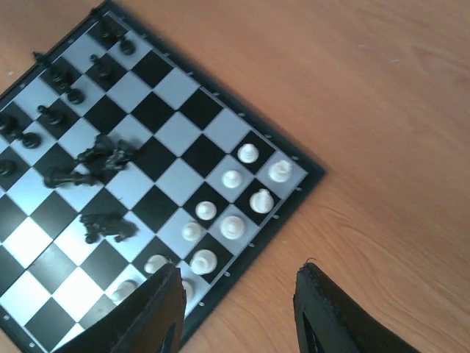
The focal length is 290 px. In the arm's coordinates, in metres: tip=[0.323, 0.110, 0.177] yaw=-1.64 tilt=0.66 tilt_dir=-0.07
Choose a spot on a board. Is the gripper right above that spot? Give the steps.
Board: at (186, 128)
Where the gripper would land: (238, 253)
Offset right in the picture ~ -0.049 m
Offset up in the picture ~ 0.111 m
Picture right, in the arm's axes = (cos(yaw), sin(yaw)) = (cos(-1.64), sin(-1.64)) = (-0.069, -0.998)
Picture up, in the arm's axes = (-sin(yaw), cos(yaw)) = (0.998, -0.069)
Move = offset right * picture right + offset up * picture up = -0.049 * (-0.069, -0.998) + 0.111 * (0.998, -0.069) = (0.114, 0.041) m
Goal = tip + move = (0.323, 0.110) + (0.114, 0.041) = (0.437, 0.151) m
Length of the move = sqrt(0.114**2 + 0.041**2) = 0.121 m
Lined up (within 0.02 m)? 0.121 >= 0.02, so no
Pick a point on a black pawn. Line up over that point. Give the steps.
Black pawn: at (76, 95)
Where the gripper would land: (238, 253)
Offset right in the picture ~ -0.152 m
Offset up in the picture ~ 0.138 m
Picture right, in the arm's axes = (cos(yaw), sin(yaw)) = (cos(-1.64), sin(-1.64)) = (-0.069, -0.998)
Picture up, in the arm's axes = (-sin(yaw), cos(yaw)) = (0.998, -0.069)
Move = offset right * picture right + offset up * picture up = -0.152 * (-0.069, -0.998) + 0.138 * (0.998, -0.069) = (0.148, 0.142) m
Goal = tip + move = (0.323, 0.110) + (0.148, 0.142) = (0.471, 0.252) m
Length of the move = sqrt(0.148**2 + 0.142**2) = 0.205 m
Already lined up (within 0.02 m)? 0.205 >= 0.02, so no
